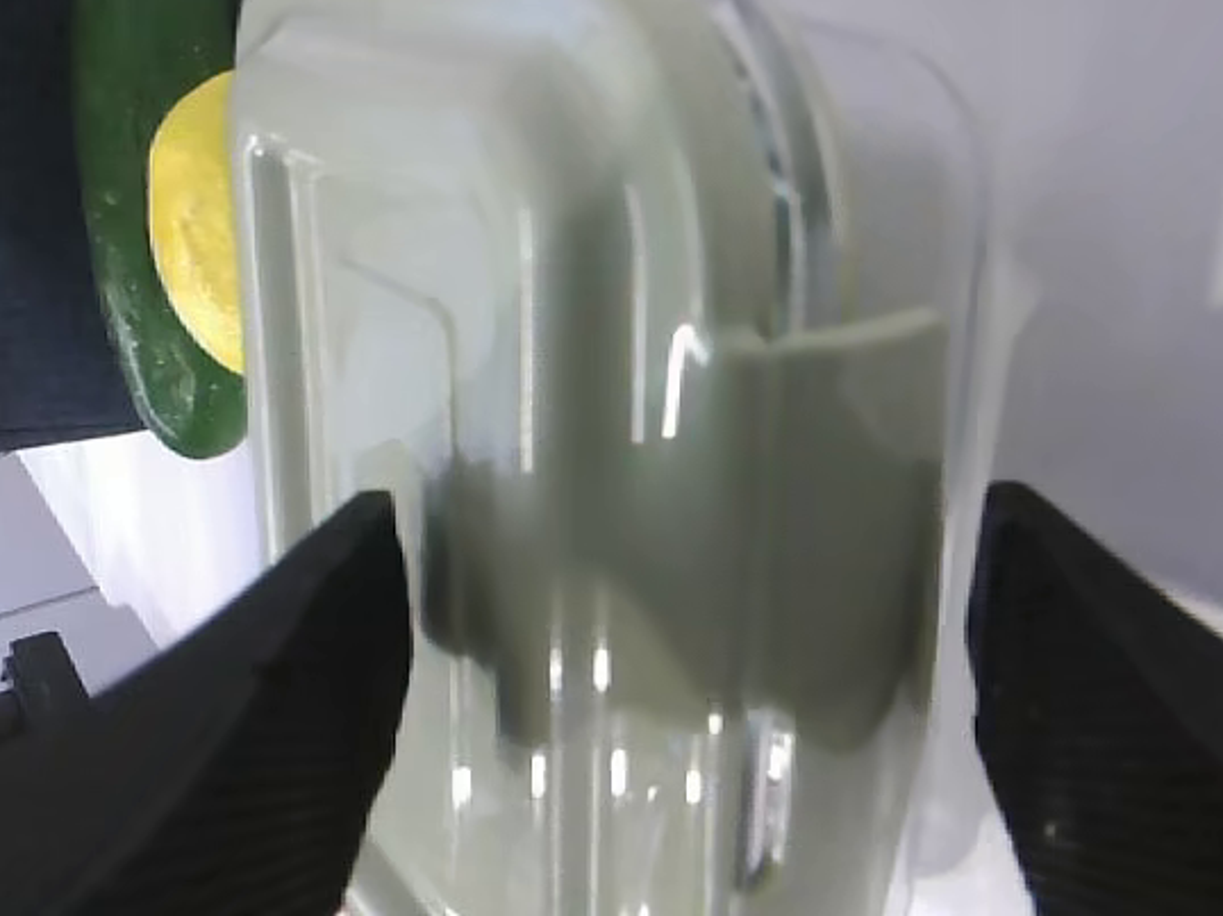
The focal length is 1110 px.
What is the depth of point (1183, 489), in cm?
11.8
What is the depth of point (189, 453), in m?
0.323
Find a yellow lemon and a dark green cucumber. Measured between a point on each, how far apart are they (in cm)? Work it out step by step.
Yellow lemon: at (189, 189), depth ≈ 22.8 cm
Dark green cucumber: at (153, 35), depth ≈ 28.1 cm
Gap across the image ≈ 5.6 cm
Depth gap = 28.1 - 22.8 = 5.3 cm
Total distance = sqrt(gap across the image^2 + depth gap^2) = sqrt(5.6^2 + 5.3^2) = 7.7 cm
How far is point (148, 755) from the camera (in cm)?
7.3
